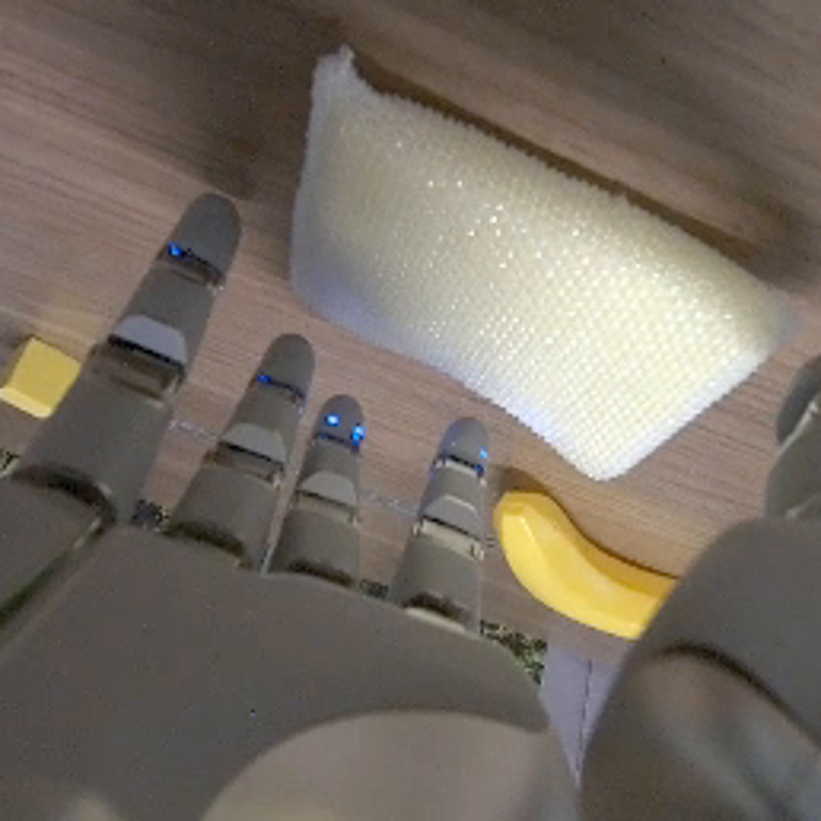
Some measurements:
[request] Determine the length of the sponge. (Unit: cm)
[reply] 10.3
[request] Can you tell how far the sponge is from the camera, in cm?
[reply] 15.2
